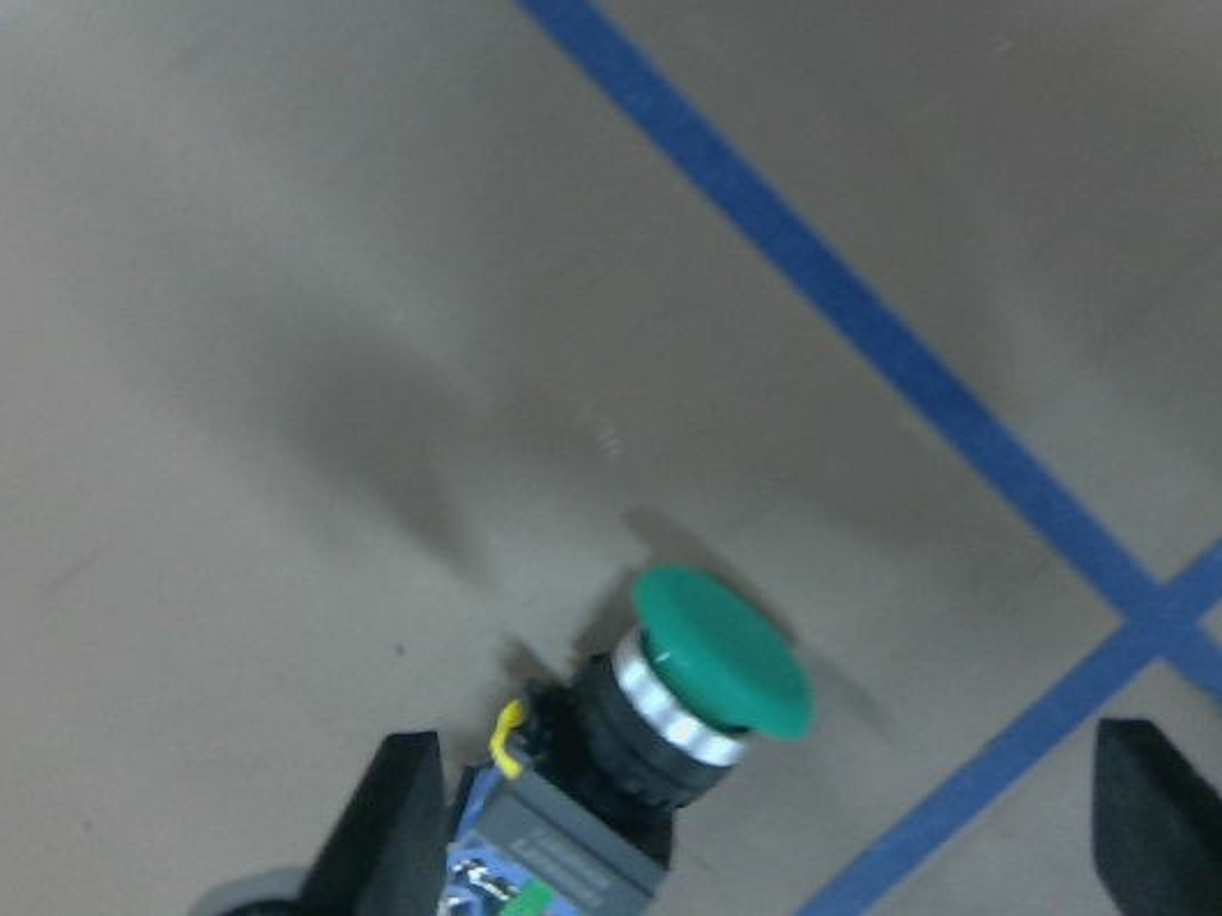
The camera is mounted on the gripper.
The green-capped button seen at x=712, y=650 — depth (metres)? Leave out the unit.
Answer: 0.184
